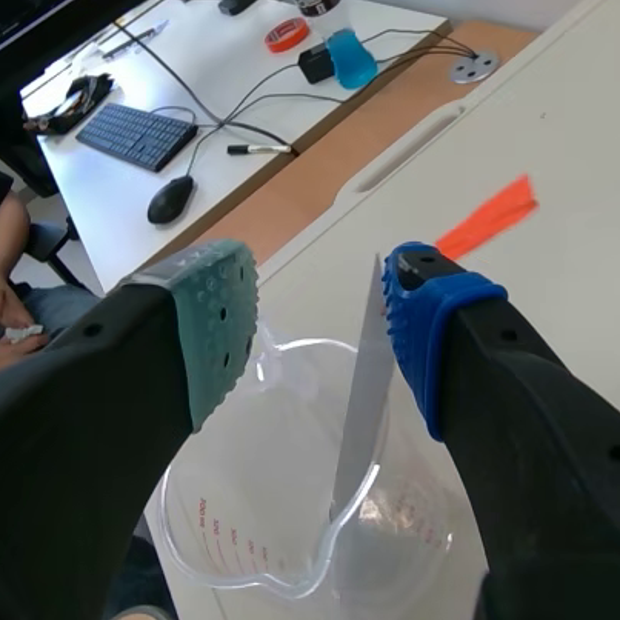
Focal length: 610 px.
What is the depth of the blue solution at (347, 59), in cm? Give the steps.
Real span ≈ 9.2 cm
Edges: (330, 36), (366, 84)
Apparent span = √((366 − 330)² + (84 − 36)²) = 60 px
Depth = focal length × real span ÷ apparent span = 610 × 9.2 ÷ 60 = 93.5 cm
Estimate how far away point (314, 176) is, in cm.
86.5
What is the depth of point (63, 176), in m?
1.211
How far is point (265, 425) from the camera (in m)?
0.251
